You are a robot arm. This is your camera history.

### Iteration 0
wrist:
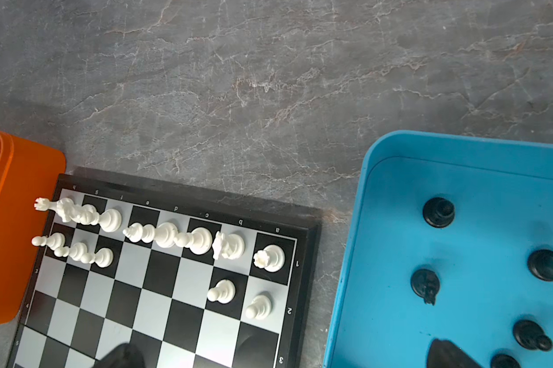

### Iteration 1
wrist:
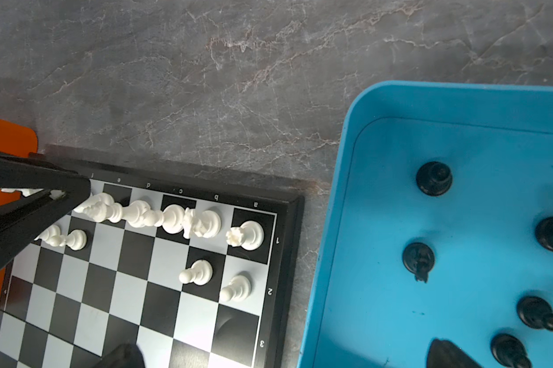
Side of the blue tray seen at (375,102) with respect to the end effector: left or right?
right
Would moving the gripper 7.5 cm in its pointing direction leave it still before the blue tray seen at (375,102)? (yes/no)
yes
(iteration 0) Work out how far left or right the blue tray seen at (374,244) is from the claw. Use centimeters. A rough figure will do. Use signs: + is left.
-7
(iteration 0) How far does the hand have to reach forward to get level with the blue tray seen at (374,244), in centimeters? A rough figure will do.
11
